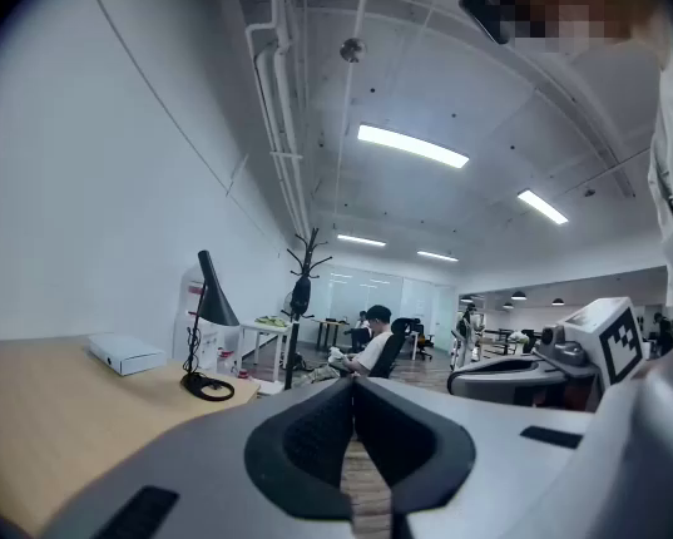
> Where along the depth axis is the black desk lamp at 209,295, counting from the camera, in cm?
59.0 centimeters
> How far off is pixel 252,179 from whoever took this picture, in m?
2.356 meters
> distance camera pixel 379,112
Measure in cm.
213.1 centimeters
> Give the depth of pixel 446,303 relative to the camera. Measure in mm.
4859 millimeters
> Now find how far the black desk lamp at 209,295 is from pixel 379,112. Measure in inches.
113.5 inches
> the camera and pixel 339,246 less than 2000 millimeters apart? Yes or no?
no
